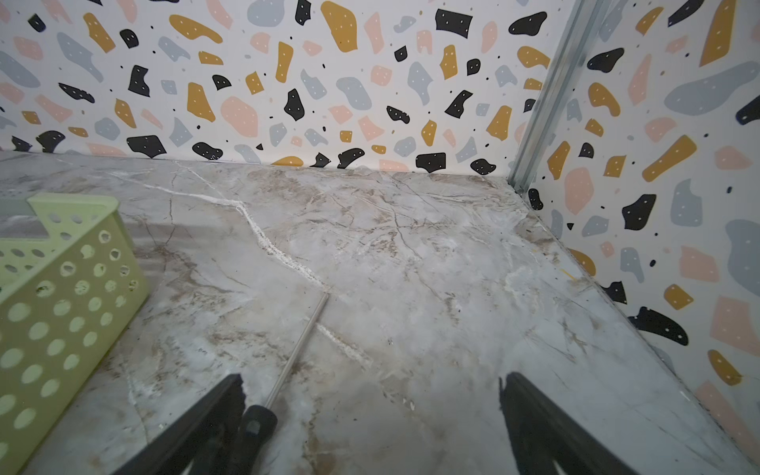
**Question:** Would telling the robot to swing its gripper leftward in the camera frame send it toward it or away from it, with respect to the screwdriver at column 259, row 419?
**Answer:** Toward it

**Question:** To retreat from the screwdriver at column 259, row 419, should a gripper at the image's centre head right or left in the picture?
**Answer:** Right

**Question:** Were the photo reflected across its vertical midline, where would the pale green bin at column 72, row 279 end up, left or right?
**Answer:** Right

